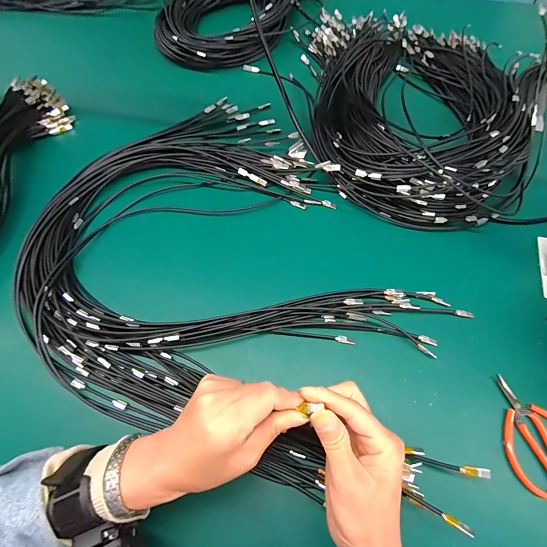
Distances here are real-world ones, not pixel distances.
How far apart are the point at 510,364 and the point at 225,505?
1.170 ft

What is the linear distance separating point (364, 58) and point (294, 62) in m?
0.188

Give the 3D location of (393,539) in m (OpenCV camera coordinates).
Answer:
(0.082, 0.182, 0.213)

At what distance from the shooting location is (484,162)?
0.412 meters

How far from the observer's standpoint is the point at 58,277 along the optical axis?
1.379ft

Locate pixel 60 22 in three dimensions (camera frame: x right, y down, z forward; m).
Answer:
(-0.509, -0.604, 0.802)

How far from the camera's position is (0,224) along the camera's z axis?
47.9 cm

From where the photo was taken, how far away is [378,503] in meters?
0.208

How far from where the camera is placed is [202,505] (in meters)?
0.311

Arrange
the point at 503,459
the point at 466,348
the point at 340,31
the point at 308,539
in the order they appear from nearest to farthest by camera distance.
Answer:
the point at 308,539 → the point at 503,459 → the point at 466,348 → the point at 340,31

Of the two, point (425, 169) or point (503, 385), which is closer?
point (503, 385)

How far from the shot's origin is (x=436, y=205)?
0.447 meters

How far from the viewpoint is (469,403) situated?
346 millimetres

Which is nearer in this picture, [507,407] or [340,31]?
[507,407]

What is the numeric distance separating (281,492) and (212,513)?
70mm

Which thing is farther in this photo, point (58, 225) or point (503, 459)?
point (58, 225)

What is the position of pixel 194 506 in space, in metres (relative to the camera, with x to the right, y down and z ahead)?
(-0.076, 0.227, 0.310)

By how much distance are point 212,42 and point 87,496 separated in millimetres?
761

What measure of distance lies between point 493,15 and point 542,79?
48.2cm

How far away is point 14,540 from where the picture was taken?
9.13 inches

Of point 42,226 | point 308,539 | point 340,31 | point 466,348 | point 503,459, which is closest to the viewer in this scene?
point 308,539

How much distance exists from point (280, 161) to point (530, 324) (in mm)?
410

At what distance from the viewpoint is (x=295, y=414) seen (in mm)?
233
